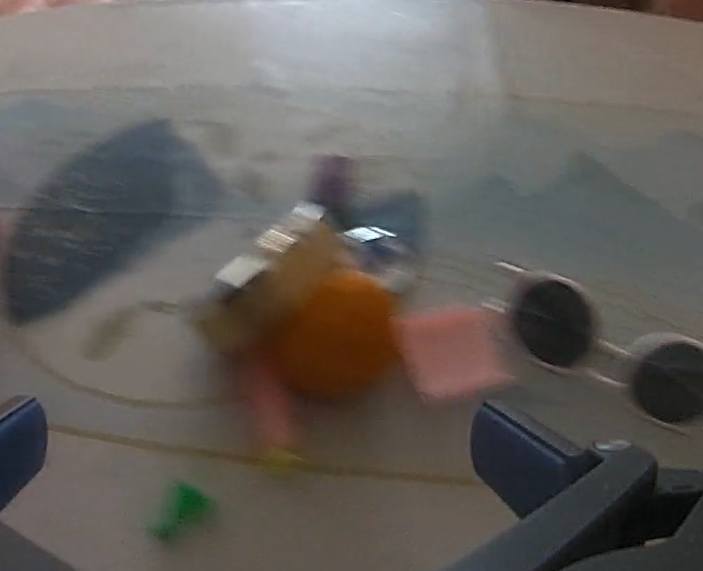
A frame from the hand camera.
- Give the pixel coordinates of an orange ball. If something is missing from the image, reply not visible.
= 338,347
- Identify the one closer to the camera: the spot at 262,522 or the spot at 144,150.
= spot at 262,522
